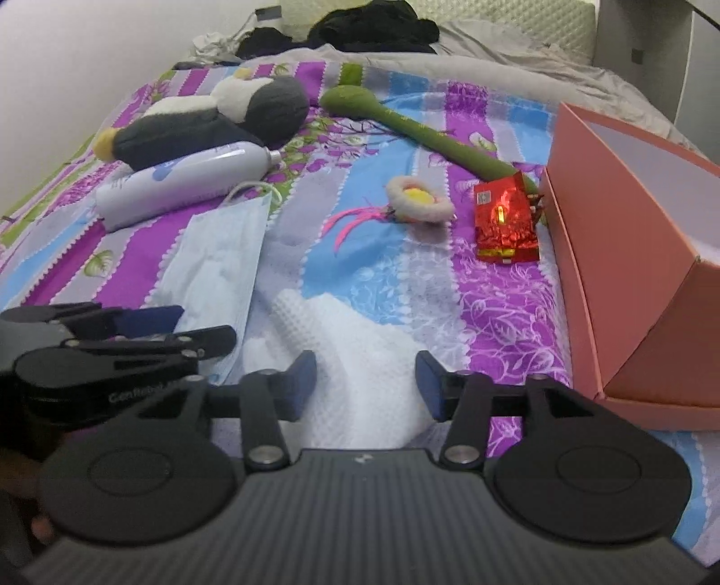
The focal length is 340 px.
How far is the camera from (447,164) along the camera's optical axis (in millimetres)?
398

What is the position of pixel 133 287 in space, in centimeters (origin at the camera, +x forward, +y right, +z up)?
(24.7, -20.4, -0.5)

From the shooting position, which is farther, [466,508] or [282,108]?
[282,108]

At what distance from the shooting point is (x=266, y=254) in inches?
10.86

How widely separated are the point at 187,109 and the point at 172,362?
393 millimetres

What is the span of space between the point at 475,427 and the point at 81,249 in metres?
0.432

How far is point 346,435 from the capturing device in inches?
5.21

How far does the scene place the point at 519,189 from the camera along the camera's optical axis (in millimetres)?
293

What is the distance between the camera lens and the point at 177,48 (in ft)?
4.219

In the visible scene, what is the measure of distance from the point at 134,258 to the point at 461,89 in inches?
24.02

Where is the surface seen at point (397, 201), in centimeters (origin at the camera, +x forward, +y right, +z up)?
(27.7, 2.9, 6.8)

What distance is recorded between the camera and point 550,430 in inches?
2.48

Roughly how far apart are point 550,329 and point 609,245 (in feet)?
0.223

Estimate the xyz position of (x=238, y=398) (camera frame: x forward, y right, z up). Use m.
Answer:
(0.089, -0.037, -0.034)

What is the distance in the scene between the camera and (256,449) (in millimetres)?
63

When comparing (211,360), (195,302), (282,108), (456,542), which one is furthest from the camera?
(282,108)

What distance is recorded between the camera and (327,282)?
9.99 inches

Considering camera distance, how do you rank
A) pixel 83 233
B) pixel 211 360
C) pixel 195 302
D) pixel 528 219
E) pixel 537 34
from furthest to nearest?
1. pixel 537 34
2. pixel 83 233
3. pixel 528 219
4. pixel 195 302
5. pixel 211 360

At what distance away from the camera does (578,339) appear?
0.598 feet

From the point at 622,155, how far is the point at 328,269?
1.220 ft

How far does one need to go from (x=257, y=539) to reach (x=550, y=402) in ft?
0.285

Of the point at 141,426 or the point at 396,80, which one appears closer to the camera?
the point at 141,426

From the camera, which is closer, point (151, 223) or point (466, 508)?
point (466, 508)
